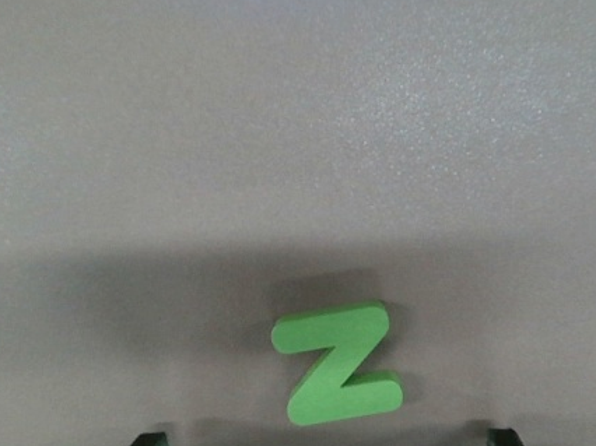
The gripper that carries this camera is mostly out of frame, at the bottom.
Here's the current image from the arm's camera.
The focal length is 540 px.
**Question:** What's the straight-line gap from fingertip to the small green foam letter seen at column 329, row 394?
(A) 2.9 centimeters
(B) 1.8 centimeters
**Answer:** (A)

